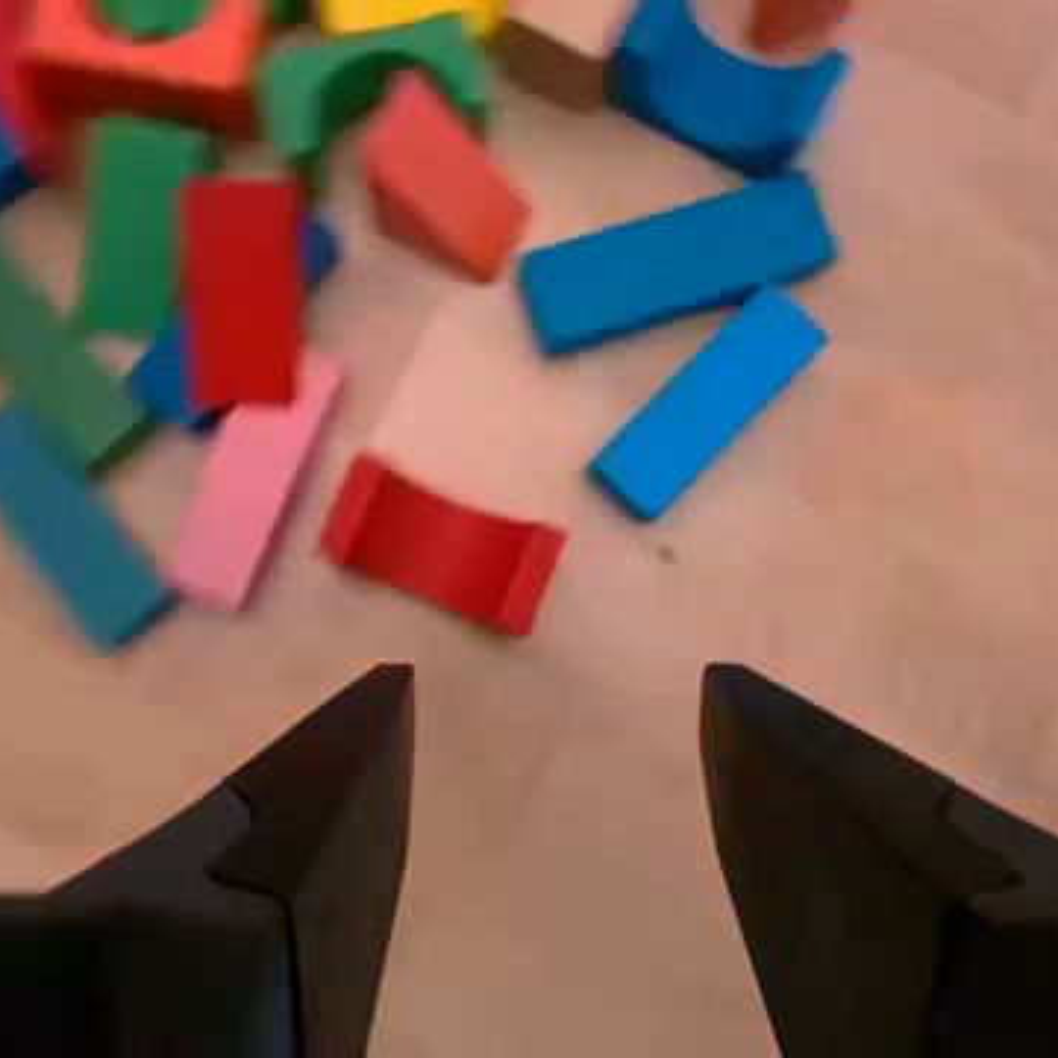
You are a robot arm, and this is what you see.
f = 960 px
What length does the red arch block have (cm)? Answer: 6.1
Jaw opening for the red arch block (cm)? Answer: 2.9
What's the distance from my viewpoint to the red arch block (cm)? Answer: 26.4
